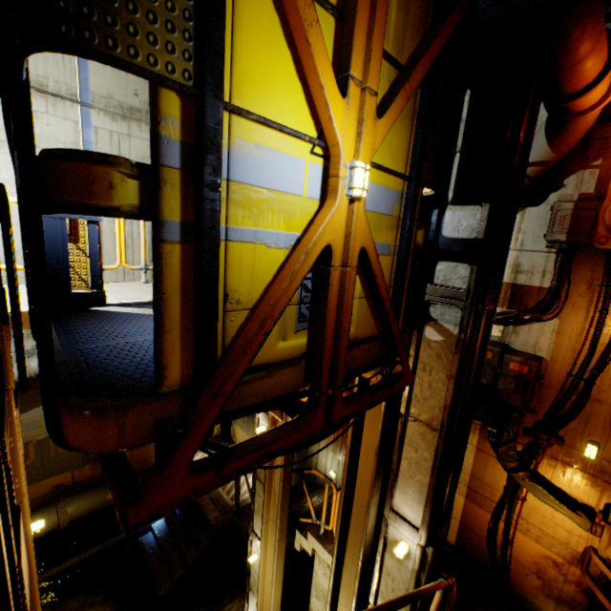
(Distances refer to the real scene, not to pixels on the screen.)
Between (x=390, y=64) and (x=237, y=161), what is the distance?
4.57ft

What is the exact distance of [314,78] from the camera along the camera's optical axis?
1.53 m

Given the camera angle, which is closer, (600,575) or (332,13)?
(332,13)

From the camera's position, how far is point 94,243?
3.52m

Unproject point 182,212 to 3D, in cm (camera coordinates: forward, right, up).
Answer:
(135, -54, 41)

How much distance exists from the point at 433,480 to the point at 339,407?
2213 mm

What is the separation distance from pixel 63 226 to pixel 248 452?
3226mm

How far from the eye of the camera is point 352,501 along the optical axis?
446 centimetres

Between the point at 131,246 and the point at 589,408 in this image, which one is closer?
the point at 589,408

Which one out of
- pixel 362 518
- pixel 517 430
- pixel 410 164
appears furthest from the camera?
pixel 517 430

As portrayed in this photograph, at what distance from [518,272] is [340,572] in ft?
18.2

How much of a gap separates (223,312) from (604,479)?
606cm

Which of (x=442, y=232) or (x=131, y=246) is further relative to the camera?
(x=131, y=246)

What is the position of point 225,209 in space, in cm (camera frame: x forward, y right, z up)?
(148, -39, 46)

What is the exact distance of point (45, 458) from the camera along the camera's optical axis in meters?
8.94

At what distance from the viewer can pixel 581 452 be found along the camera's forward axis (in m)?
4.57

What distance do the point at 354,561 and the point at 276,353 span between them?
4.47 meters

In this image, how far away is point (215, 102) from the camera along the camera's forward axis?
1.29 metres

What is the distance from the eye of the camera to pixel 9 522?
1432 mm

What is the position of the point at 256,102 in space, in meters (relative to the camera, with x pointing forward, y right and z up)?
(1.47, -0.24, 0.98)

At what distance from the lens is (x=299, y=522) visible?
23.2 feet

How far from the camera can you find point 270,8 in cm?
142

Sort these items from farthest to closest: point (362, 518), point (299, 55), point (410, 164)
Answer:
1. point (362, 518)
2. point (410, 164)
3. point (299, 55)
